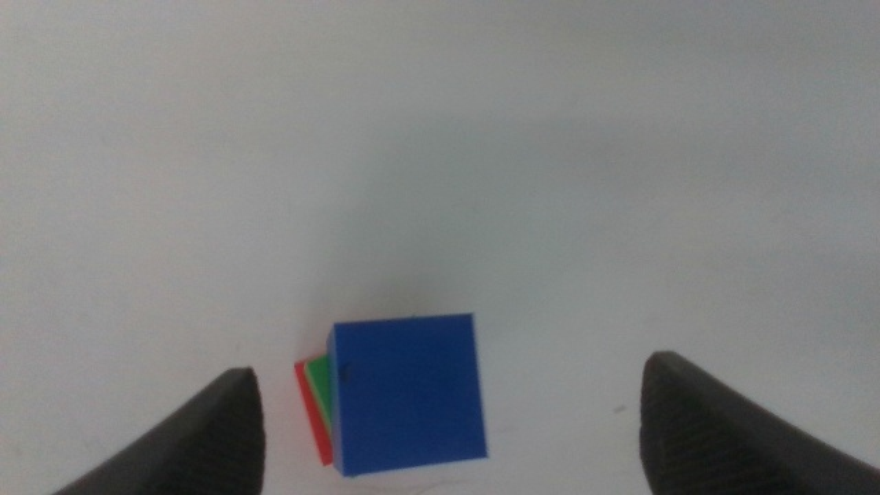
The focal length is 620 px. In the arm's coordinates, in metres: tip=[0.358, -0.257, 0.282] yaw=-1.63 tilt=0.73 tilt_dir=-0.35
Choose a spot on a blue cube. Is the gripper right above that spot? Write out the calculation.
Blue cube: pixel (410, 392)
Where the gripper would land: (388, 424)
Offset right in the image ≈ 0.007 m
Offset up in the image ≈ 0.010 m
Image right, in the arm's axes = (cos(yaw), sin(yaw)) = (cos(-1.63), sin(-1.63)) = (-0.059, -0.998)
Image up, in the arm's axes = (-sin(yaw), cos(yaw)) = (0.998, -0.059)
Move = offset right × image right + offset up × image up = 0.007 × (-0.059, -0.998) + 0.010 × (0.998, -0.059) = (0.010, -0.008) m
New position = tip + move = (0.358, -0.257) + (0.010, -0.008) = (0.368, -0.265) m
Distance to move = √(0.010² + (-0.008)²) = 0.013 m
Lined up (within 0.02 m)? 0.013 < 0.02, so yes
